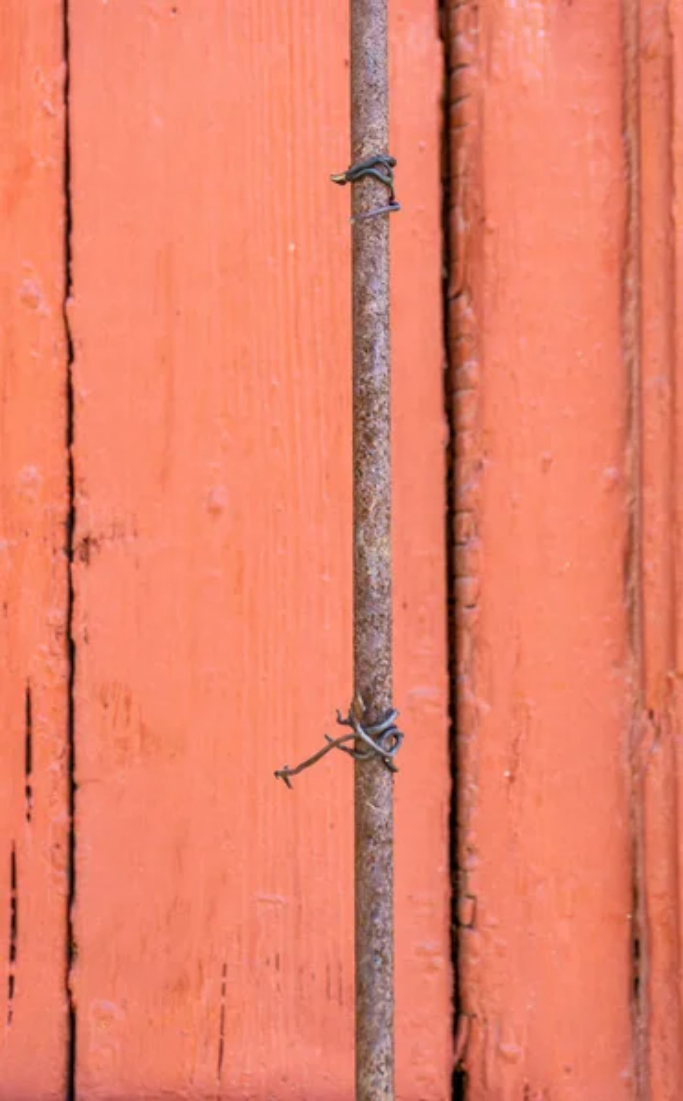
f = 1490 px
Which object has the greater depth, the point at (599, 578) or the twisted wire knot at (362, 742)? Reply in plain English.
Comparing how far the point at (599, 578) and the twisted wire knot at (362, 742) are from the camera, the farther is the point at (599, 578).
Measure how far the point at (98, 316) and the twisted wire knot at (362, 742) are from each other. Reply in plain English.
Going straight from the point at (98, 316) to the twisted wire knot at (362, 742) covers 0.259m.
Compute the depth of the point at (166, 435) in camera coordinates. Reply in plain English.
The depth at the point at (166, 435) is 0.640m.
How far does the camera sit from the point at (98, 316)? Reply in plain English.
The point at (98, 316) lies at roughly 0.642m from the camera.
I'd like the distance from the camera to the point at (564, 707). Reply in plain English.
Along the camera's viewing axis, the point at (564, 707) is 0.624m out.
